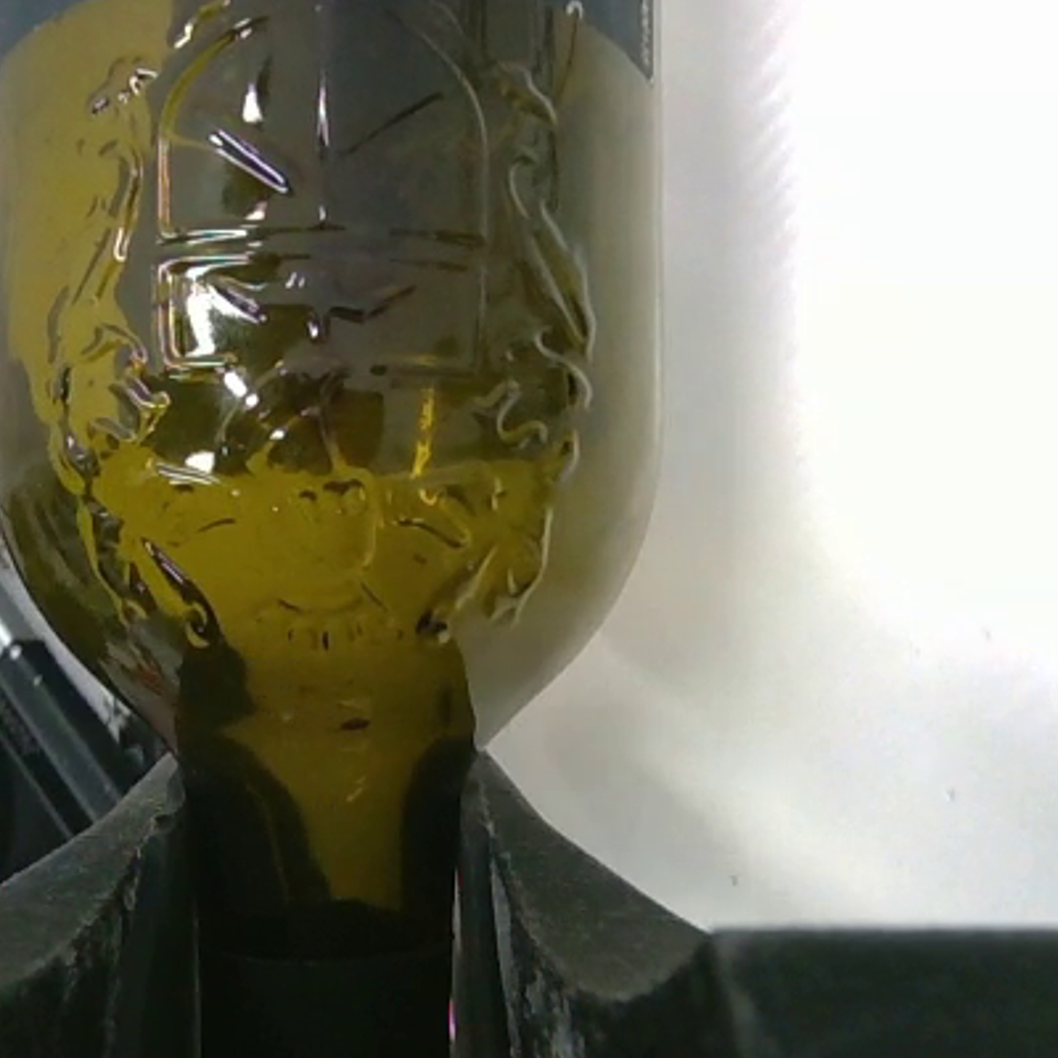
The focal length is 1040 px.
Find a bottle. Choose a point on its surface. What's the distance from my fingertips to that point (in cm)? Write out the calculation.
Where the fingertips would meet: at (337, 764), depth ≈ 14.9 cm
Bottle: at (324, 239), depth ≈ 8.4 cm
Forward = object depth − fingertip depth = 8.4 − 14.9 = -6.5 cm
Right of the fingertips ≈ 0.2 cm
Down from the fingertips ≈ -5.1 cm
Distance = √(forward² + right² + down²) = √((-6.5)² + 0.2² + (-5.1)²) = 8.3 cm
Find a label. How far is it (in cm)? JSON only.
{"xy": [6, 27], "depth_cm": 9.7}
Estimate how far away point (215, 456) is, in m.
0.088
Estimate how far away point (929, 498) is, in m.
0.161
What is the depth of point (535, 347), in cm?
9.0
